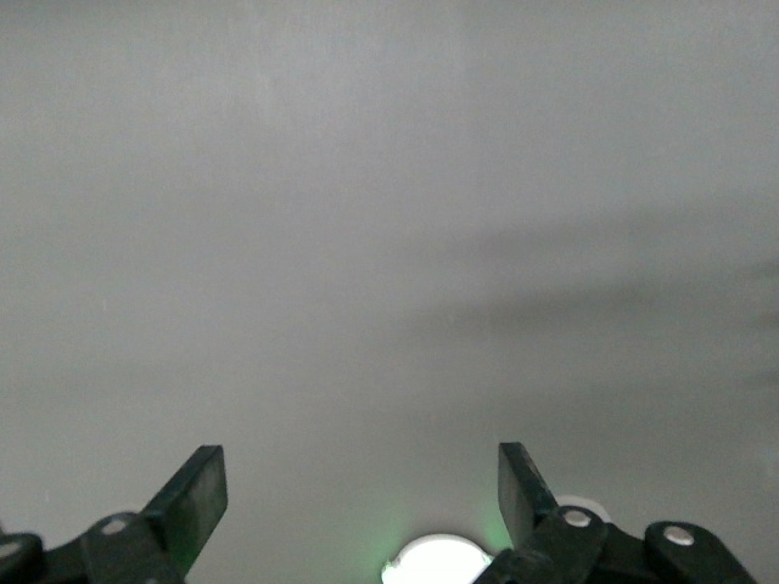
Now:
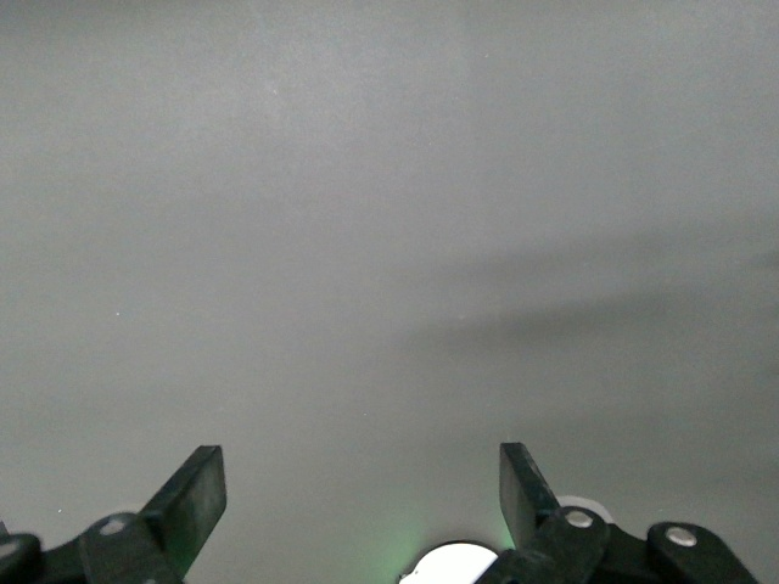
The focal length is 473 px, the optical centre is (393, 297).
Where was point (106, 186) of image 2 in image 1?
[93, 177]
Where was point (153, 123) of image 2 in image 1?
[141, 114]
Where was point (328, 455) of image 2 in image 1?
[316, 450]
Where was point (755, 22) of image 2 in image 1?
[759, 26]
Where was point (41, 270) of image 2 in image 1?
[27, 261]
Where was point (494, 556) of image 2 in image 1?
[481, 551]
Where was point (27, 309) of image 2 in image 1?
[13, 300]
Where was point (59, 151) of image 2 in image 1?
[43, 140]
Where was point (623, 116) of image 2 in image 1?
[621, 119]
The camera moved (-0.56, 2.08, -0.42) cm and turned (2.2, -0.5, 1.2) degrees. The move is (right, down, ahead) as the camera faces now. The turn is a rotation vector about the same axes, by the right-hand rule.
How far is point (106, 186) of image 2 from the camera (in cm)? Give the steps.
In image 1: (93, 177)
Lens distortion: small
Without the rotation = (93, 177) rotated by (-2.2, 0.5, -1.2) degrees = (99, 203)
Shift in y = 203 - 186 = 17 px
Pixels from centre = 203 - 297 = -94 px
Depth = (focal length · move down - pixels from centre · move ahead) / shift = (473 · 2.08 - (-94) · (-0.42)) / 17 = (983.84 - 39.48) / 17 = 944.36 / 17 = 55.6 cm
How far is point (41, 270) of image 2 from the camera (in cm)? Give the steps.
In image 1: (27, 261)
Lens distortion: small
Without the rotation = (27, 261) rotated by (-2.2, 0.5, -1.2) degrees = (34, 287)
Shift in y = 287 - 270 = 17 px
Pixels from centre = 287 - 297 = -10 px
Depth = (focal length · move down - pixels from centre · move ahead) / shift = (473 · 2.08 - (-10) · (-0.42)) / 17 = (983.84 - 4.2) / 17 = 979.64 / 17 = 57.6 cm
